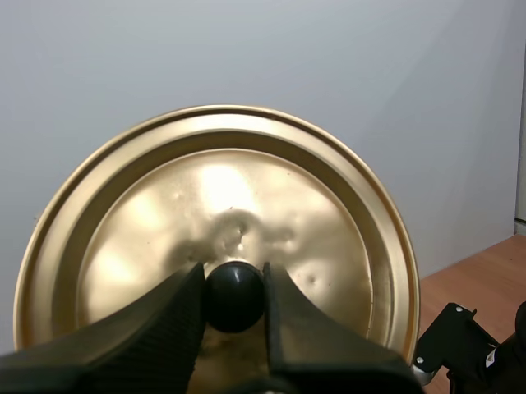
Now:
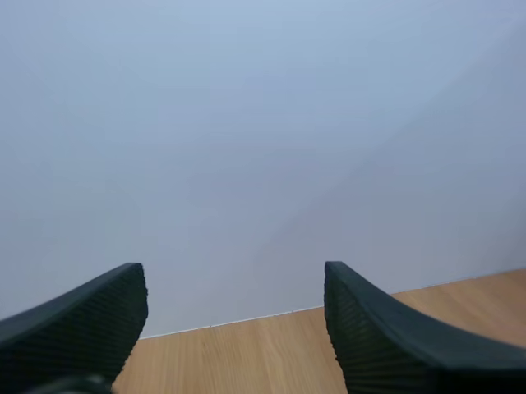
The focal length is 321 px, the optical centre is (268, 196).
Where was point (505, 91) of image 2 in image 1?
[410, 126]
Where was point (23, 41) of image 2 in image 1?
[12, 189]
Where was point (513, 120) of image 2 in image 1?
[424, 145]
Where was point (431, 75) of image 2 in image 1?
[348, 129]
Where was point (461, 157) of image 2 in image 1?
[391, 183]
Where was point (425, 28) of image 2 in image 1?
[332, 97]
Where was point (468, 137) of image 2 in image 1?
[392, 167]
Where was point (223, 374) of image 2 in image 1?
out of view
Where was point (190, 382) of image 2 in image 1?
out of view
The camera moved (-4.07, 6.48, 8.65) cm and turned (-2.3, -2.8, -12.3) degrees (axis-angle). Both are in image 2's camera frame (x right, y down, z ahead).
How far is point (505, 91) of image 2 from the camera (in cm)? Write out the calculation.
Match in image 1: (410, 126)
Lens distortion: small
Without the rotation = (410, 126) rotated by (2.3, 2.8, 12.3) degrees = (444, 145)
Disparity in x = 444 - 505 = -61 px
Pixels from centre = 444 - 268 = 176 px
Depth = (focal length * move right - pixels from centre * move ahead) / disparity = (321 * (-4.07) - 176 * 8.65) / (-61) = (-1306.47 - 1522.4) / (-61) = -2828.87 / (-61) = 46.4 cm
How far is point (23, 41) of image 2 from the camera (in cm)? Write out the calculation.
Match in image 1: (12, 189)
Lens distortion: small
Without the rotation = (12, 189) rotated by (2.3, 2.8, 12.3) degrees = (44, 126)
Disparity in y = 126 - 41 = 85 px
Pixels from centre = 126 - 196 = -70 px
Depth = (focal length * move down - pixels from centre * move ahead) / disparity = (321 * 6.48 - (-70) * 8.65) / 85 = (2080.08 - (-605.5)) / 85 = 2685.58 / 85 = 31.6 cm
